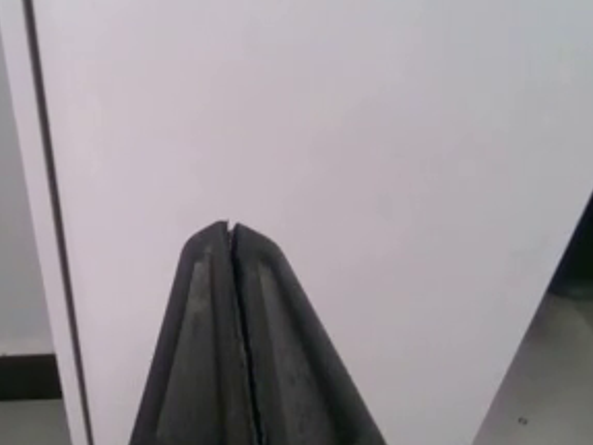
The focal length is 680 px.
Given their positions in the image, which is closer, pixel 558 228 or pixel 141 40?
pixel 141 40

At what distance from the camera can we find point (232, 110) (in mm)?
285

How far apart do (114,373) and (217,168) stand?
5.51 inches

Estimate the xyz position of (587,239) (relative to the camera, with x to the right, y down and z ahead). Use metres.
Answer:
(0.186, 0.012, 0.489)

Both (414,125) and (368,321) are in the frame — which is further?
(368,321)

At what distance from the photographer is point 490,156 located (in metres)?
0.33

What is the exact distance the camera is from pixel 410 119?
0.30 meters

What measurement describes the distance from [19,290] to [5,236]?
0.232 ft

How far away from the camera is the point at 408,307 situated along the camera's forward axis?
375 mm

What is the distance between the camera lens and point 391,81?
29.3 cm

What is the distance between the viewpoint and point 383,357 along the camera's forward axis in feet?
1.30

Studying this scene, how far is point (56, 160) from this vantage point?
0.28m

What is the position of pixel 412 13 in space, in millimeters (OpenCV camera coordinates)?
(41, -78, 277)

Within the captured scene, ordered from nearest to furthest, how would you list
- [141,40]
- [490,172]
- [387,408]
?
[141,40] → [490,172] → [387,408]

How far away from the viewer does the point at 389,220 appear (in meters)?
0.34

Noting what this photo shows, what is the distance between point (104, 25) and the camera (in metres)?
0.25

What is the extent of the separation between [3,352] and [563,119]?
61.3cm

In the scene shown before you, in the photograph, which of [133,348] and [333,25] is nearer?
[333,25]

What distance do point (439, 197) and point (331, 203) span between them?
5.0 centimetres

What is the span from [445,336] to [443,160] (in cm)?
11.7

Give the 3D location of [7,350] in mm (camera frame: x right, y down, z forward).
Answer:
(-321, 141, 709)

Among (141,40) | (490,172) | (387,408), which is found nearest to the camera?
(141,40)

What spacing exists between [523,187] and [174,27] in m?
0.18
